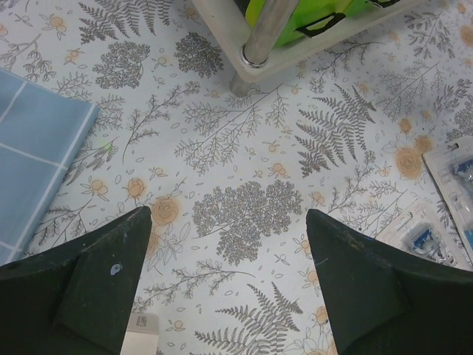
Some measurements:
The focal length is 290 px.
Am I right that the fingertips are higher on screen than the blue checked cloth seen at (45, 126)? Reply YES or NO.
NO
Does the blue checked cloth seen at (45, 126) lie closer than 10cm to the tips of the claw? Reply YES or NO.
NO
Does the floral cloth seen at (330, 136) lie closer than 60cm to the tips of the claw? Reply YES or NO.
YES
